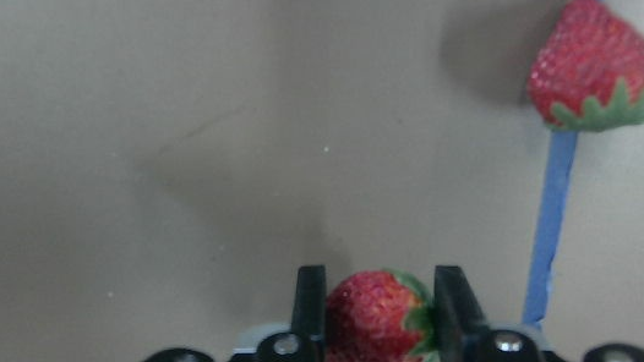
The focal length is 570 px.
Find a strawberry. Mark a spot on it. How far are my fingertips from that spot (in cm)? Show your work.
Where the fingertips would meet: pixel (381, 303), depth: about 15.9 cm
Strawberry: pixel (593, 73), depth: about 14.2 cm
Ahead = object depth - fingertip depth = 14.2 - 15.9 = -1.7 cm
Right of the fingertips: about 5.1 cm
Down from the fingertips: about -6.1 cm
Distance = sqrt(ahead^2 + right^2 + down^2) = sqrt((-1.7)^2 + 5.1^2 + (-6.1)^2) = 8.1 cm
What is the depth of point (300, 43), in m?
0.142
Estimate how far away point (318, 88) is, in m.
0.148
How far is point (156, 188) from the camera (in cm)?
14.5
